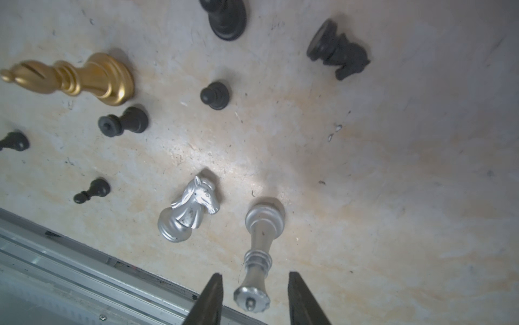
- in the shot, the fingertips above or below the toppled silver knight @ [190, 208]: below
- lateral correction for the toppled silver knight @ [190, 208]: left
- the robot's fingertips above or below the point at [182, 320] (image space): above
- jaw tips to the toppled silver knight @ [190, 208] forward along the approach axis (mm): 48
